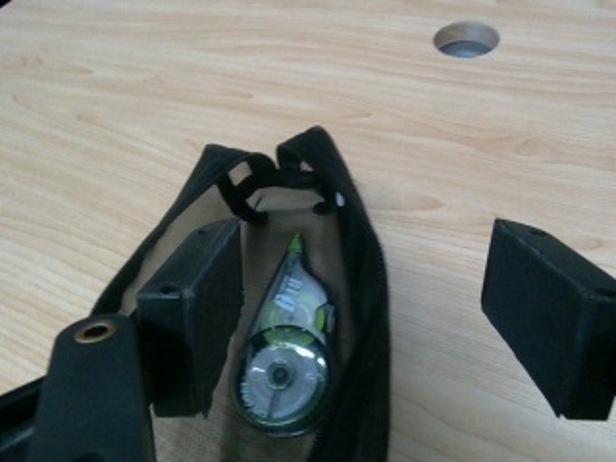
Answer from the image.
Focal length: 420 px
The roller at x=287, y=337 is how far from the camera?
19.6 centimeters
Find the depth of the spot at x=405, y=91.
30.2 centimeters
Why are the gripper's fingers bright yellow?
The gripper's fingers are actually black, not bright yellow.
Please tell me the depth of the spot at x=416, y=407 as seen from the camera.
18.2 centimeters
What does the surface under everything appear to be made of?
Light wood or wood-look laminate
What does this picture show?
A black gripper is positioned over an open dark-edged pouch with a green and clear correction tape dispenser inside, on a light wood-grain surface.
what is distance between the roller at x=287, y=337 and the spot at x=405, y=91
20.1 centimeters
